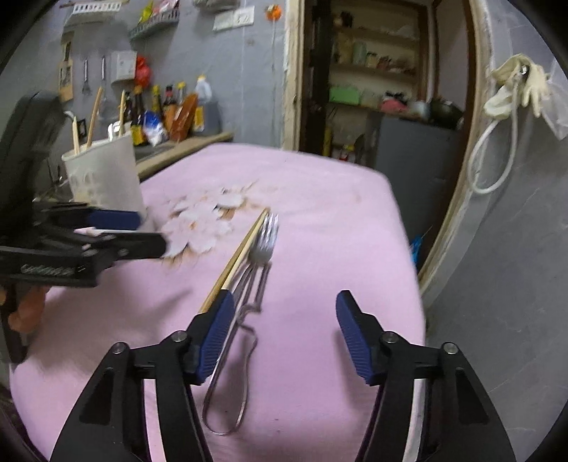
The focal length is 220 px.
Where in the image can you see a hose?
(514, 131)

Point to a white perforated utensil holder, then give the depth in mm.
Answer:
(107, 174), 169 mm

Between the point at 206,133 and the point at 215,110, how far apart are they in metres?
0.100

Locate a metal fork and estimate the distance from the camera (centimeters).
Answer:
[265, 238], 23.7 centimeters

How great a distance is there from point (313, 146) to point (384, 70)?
1064 millimetres

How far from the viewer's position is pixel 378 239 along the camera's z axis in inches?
9.16

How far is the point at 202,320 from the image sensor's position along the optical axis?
86 millimetres

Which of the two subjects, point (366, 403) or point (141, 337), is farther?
point (141, 337)

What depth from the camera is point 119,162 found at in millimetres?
173

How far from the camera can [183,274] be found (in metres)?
0.192

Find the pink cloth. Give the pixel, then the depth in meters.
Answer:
(320, 199), 0.319 meters

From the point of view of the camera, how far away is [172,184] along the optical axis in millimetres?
363

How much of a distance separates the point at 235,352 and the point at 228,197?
23.5 centimetres

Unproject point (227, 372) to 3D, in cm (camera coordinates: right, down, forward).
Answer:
(-3.6, 8.8, 12.0)

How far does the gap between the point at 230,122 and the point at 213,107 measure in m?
0.102

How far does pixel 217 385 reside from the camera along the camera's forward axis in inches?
4.41

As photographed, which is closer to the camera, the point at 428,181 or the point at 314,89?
the point at 428,181

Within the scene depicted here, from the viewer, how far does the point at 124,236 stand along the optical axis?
11.5 centimetres

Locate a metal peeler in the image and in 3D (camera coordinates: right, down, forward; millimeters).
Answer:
(231, 370), at (-33, 87, 122)

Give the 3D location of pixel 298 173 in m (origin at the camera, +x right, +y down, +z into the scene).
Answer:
(0.032, -0.120, 0.398)

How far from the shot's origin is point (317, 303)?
16.9 centimetres

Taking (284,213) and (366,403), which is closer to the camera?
(366,403)
